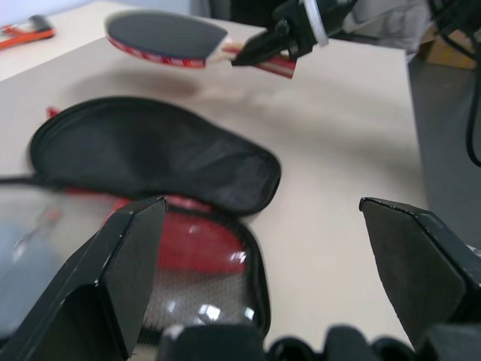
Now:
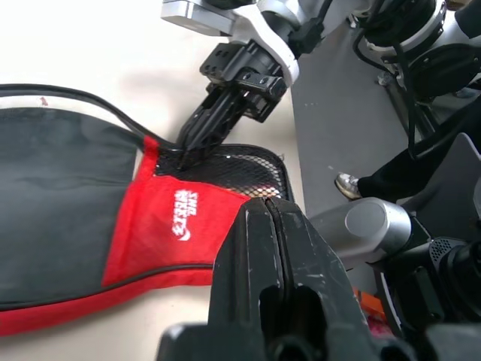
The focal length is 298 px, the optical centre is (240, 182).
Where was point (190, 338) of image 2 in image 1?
on the gripper
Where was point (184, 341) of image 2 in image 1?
on the gripper
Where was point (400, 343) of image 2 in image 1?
on the gripper
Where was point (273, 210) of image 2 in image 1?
on the gripper
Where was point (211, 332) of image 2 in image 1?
on the gripper
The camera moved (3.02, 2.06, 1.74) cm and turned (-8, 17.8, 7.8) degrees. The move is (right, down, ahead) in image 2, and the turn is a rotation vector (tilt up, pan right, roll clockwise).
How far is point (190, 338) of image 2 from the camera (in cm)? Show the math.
Same point in image 1: it moves with the camera, so can't triangulate
Estimated depth ≈ 5.4 cm
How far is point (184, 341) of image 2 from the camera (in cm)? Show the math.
Same point in image 1: it moves with the camera, so can't triangulate
Estimated depth ≈ 5.4 cm
